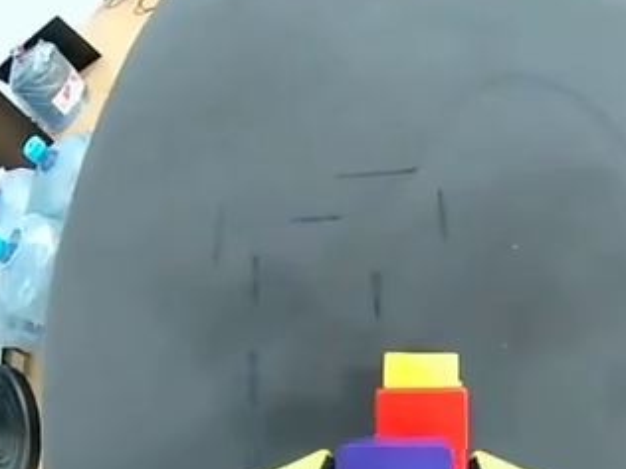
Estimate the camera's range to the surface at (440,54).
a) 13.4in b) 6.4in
a

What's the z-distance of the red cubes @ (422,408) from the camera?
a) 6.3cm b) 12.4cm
b

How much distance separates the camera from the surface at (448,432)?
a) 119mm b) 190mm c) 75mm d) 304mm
a

